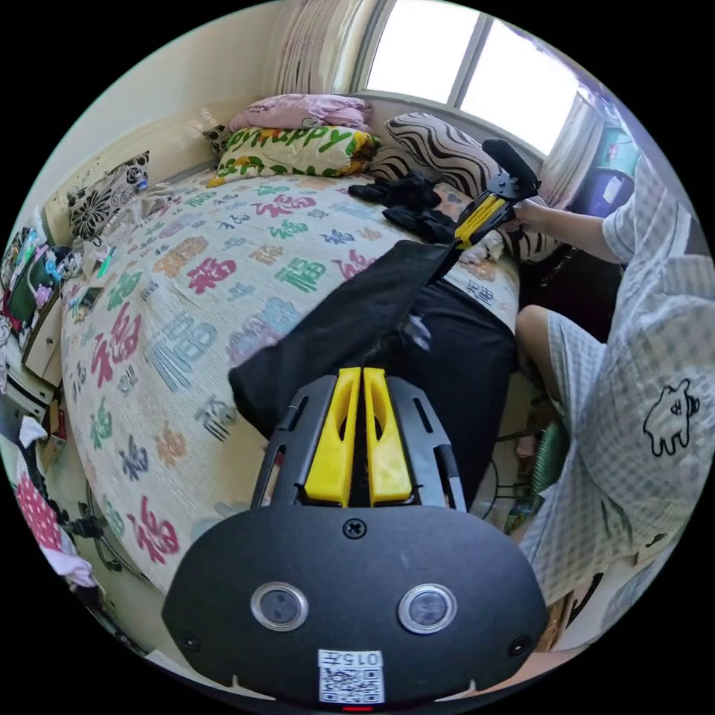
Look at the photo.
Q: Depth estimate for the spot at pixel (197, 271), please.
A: 43.0 centimeters
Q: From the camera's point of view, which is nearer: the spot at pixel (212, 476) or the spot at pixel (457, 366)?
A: the spot at pixel (212, 476)
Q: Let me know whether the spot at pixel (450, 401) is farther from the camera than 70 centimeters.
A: nope
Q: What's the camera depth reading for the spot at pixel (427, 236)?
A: 61.0 centimeters
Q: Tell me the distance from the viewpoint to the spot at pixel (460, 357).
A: 41.9 centimeters
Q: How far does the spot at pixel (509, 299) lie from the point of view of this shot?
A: 60.2 centimeters
